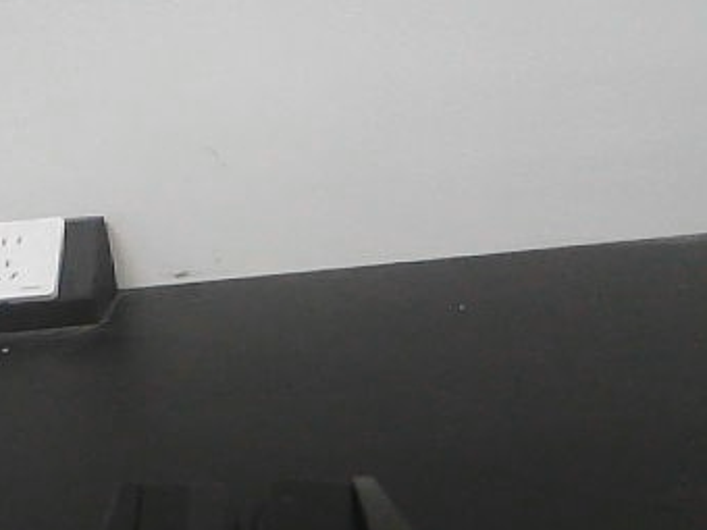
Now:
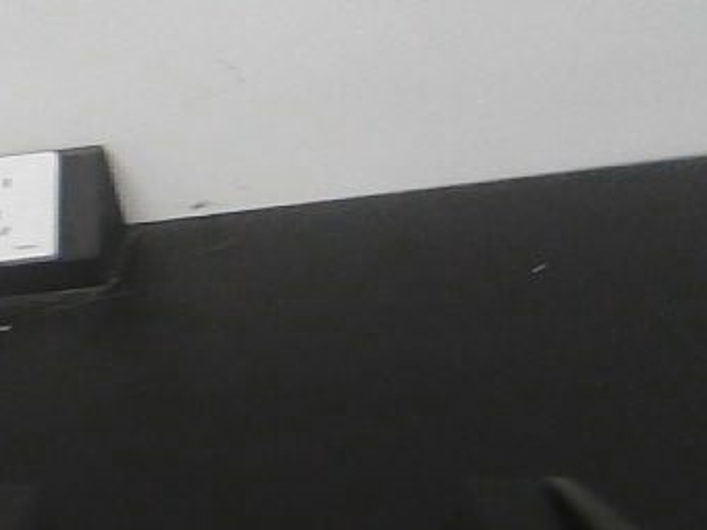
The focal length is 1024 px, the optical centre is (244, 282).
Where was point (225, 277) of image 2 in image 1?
[199, 318]
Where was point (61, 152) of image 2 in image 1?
[67, 220]
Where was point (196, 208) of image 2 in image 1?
[179, 277]
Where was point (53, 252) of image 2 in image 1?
[52, 292]
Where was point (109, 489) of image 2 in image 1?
[88, 435]
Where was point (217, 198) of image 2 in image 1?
[196, 268]
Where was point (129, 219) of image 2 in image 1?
[122, 283]
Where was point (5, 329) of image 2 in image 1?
[6, 351]
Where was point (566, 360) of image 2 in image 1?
[476, 359]
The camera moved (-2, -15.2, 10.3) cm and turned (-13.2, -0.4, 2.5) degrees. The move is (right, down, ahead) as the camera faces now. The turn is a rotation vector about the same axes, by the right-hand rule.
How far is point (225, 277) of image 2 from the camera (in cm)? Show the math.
In image 1: (199, 318)
Lens distortion: small
Corrected for the turn = (199, 318) rotated by (13.2, 0.4, -2.5) degrees = (202, 81)
Shift in y = 81 − 277 = -196 px
Pixels from centre = 81 − 282 = -201 px
Depth = (focal length × move down − pixels from centre × move ahead) / shift = (1024 × (-15.2) − (-201) × 10.3) / (-196) = (-15564.8 − (-2070.3)) / (-196) = -13494.5 / (-196) = 68.8 cm
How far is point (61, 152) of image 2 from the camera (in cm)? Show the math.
In image 1: (67, 220)
Lens distortion: small
Corrected for the turn = (67, 220) rotated by (13.2, 0.4, -2.5) degrees = (59, -16)
Shift in y = -16 − 152 = -168 px
Pixels from centre = -16 − 282 = -298 px
Depth = (focal length × move down − pixels from centre × move ahead) / shift = (1024 × (-15.2) − (-298) × 10.3) / (-168) = (-15564.8 − (-3069.4)) / (-168) = -12495.4 / (-168) = 74.4 cm
